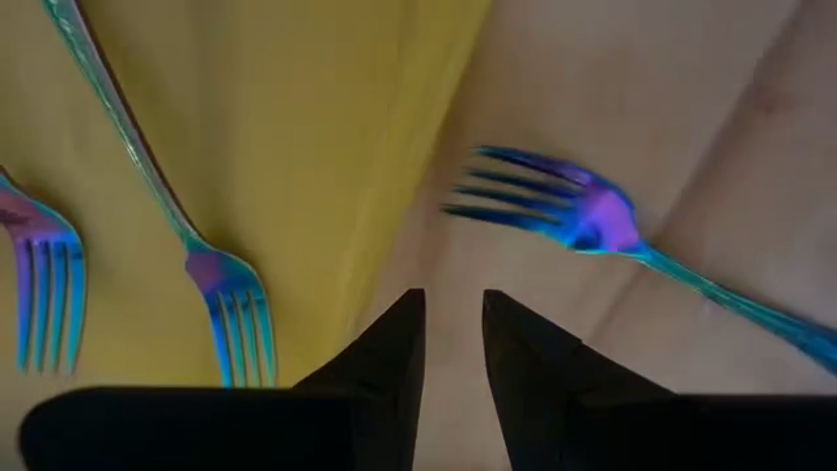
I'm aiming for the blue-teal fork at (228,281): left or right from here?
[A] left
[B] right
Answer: [A]
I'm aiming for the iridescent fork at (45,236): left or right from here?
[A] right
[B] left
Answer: [B]
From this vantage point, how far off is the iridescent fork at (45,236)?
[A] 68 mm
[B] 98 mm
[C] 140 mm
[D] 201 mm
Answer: [C]
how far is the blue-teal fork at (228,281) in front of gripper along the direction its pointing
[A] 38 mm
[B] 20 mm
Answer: [A]
